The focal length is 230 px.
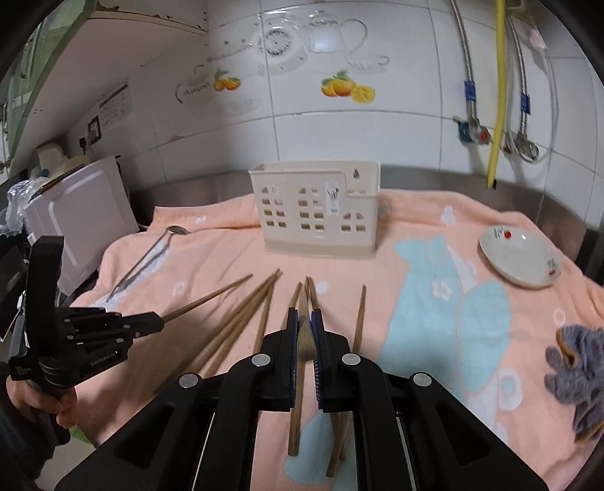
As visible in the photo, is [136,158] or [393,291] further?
[136,158]

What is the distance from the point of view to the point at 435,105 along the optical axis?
1.026ft

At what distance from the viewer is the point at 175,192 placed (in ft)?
1.68

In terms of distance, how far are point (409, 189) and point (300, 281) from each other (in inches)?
10.81

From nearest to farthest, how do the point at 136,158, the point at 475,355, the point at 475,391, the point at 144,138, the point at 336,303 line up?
the point at 475,391 → the point at 475,355 → the point at 336,303 → the point at 144,138 → the point at 136,158

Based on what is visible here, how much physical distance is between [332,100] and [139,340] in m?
0.50

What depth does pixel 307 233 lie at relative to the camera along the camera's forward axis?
0.36 meters

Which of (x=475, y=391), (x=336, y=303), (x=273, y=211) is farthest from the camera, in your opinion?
(x=273, y=211)

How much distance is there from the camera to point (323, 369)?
0.07m

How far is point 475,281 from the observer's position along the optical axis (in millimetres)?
281

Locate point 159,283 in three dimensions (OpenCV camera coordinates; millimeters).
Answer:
(-247, 47, 349)

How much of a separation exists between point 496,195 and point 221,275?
0.56 m

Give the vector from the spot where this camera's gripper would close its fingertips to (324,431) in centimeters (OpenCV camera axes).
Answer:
(1.9, 11.4, 2.9)

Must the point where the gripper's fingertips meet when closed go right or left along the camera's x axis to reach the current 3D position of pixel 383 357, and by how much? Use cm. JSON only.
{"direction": "right", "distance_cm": 8.4}

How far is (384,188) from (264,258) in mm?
259

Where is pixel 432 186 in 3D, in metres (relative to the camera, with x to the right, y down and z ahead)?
(0.255, -0.137, 0.384)

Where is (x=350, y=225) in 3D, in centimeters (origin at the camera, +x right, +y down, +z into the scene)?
(7.1, -4.6, 33.4)

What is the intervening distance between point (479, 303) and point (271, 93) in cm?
50.2

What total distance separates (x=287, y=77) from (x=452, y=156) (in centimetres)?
35.6

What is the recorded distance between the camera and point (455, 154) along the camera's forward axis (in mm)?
355

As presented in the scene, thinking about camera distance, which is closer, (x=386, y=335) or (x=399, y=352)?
(x=399, y=352)

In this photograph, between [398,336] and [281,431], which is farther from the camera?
[398,336]

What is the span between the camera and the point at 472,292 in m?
0.26

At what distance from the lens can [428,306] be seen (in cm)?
26.0

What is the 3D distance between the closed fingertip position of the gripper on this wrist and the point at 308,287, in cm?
18.6

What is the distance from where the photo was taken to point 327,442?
0.15m

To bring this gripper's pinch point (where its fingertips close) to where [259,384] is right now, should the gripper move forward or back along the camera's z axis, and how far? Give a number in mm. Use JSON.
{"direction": "back", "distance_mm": 64}
